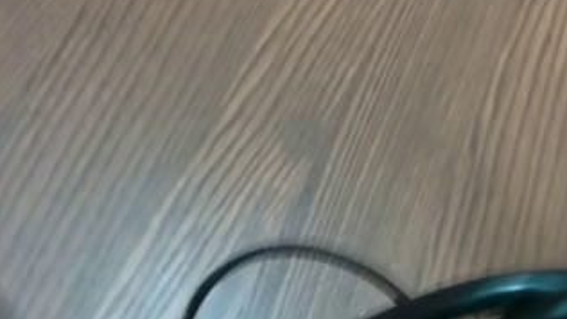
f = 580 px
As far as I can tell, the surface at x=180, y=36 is 433 mm from the camera.
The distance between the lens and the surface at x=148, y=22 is 437 mm.
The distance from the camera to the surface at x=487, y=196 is 384 mm.
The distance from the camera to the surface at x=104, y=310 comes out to 351 mm.
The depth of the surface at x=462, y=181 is 388 mm.
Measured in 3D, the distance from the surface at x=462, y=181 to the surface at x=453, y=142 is 30 mm.
